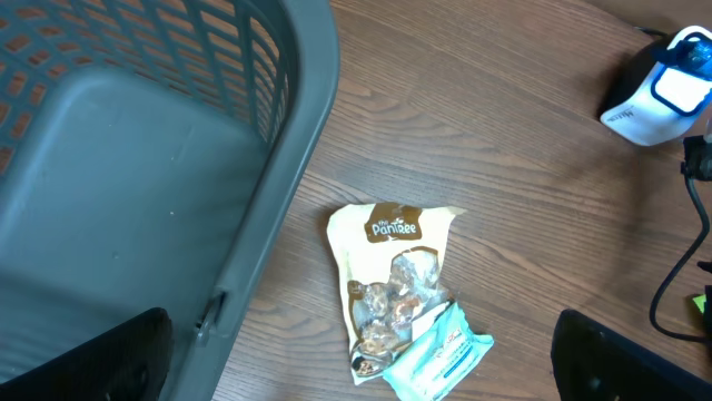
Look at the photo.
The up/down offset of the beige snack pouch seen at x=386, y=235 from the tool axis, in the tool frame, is 13.8 centimetres down.
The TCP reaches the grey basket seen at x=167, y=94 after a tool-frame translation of 20.6 centimetres left, 0.6 centimetres up and 32.8 centimetres forward.
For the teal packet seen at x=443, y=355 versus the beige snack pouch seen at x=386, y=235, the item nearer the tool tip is the beige snack pouch.
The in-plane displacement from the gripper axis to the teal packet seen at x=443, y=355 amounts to 9.8 centimetres right and 26.7 centimetres down.
